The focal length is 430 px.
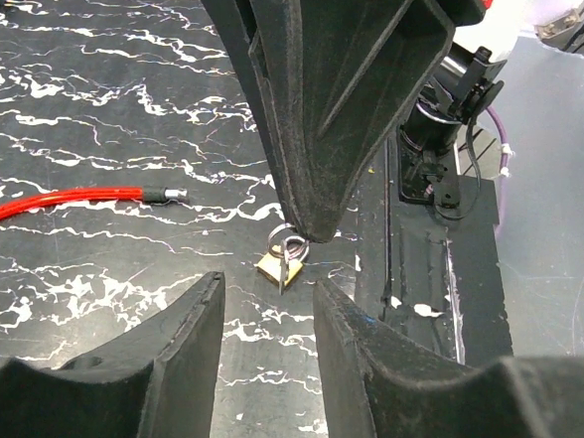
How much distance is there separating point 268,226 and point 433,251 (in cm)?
18.1

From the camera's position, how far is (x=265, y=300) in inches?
16.65

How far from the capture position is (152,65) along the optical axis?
23.10 inches

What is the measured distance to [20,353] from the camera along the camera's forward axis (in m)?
0.371

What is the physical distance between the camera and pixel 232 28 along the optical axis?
0.125 meters

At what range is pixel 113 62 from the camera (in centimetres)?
58.3

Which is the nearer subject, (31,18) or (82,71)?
(82,71)

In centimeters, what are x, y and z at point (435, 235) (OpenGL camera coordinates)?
(15.9, -1.9, -48.4)

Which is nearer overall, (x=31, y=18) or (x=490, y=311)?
(x=490, y=311)

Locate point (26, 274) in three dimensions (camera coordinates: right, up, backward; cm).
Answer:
(-26.4, -5.5, -41.1)

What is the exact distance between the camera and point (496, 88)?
0.436m

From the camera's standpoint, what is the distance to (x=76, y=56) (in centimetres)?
58.3

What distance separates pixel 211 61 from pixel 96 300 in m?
0.367

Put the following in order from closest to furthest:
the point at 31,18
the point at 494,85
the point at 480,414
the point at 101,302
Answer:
1. the point at 480,414
2. the point at 101,302
3. the point at 494,85
4. the point at 31,18

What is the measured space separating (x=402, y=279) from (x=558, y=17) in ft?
1.794

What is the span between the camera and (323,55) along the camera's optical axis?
0.417 ft

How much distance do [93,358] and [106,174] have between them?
45.4 cm

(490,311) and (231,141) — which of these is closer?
(490,311)

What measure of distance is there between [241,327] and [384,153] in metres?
0.281

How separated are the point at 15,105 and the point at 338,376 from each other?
23.25 inches

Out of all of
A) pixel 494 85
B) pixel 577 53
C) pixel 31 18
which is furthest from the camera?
pixel 577 53

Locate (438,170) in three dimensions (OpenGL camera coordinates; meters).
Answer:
(0.173, 0.057, -0.518)

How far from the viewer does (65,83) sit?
0.553m
